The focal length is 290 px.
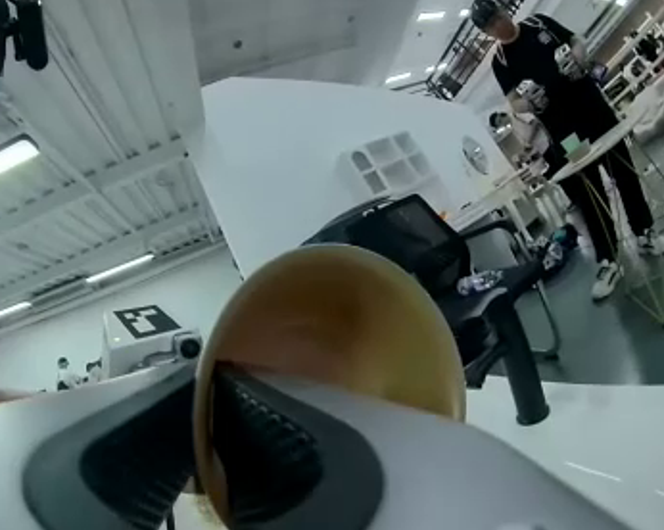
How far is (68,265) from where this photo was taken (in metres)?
3.276

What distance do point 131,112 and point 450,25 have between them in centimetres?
919.1

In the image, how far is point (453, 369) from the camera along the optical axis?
0.151 metres

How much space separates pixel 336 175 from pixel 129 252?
134.59 inches

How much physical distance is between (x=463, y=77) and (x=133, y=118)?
6.764 meters

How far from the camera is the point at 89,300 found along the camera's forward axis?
4.172 m

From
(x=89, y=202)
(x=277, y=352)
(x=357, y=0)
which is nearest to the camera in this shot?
(x=277, y=352)

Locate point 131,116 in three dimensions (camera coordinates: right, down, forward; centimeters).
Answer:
(-160.9, -126.6, 182.5)

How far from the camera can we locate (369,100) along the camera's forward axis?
12.173 feet

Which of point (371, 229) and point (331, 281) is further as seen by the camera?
point (371, 229)

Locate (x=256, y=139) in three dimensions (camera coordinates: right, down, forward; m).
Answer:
(-0.779, -1.409, 2.995)

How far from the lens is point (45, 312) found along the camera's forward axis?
143.90 inches

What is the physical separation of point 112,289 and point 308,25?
6.966 metres

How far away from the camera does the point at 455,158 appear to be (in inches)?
149.15

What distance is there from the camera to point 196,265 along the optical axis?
16.586 feet

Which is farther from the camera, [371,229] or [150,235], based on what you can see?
[150,235]

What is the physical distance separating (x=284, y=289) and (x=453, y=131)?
15.083 feet

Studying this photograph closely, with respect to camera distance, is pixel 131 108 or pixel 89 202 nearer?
pixel 131 108

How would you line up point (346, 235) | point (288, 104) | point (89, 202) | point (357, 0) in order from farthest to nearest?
point (357, 0) → point (288, 104) → point (89, 202) → point (346, 235)

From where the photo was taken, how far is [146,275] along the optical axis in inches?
182.23

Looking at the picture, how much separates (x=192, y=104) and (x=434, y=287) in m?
2.082

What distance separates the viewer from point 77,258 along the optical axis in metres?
3.342

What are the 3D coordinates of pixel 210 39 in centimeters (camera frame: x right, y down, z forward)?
(-194.5, -424.3, 412.5)
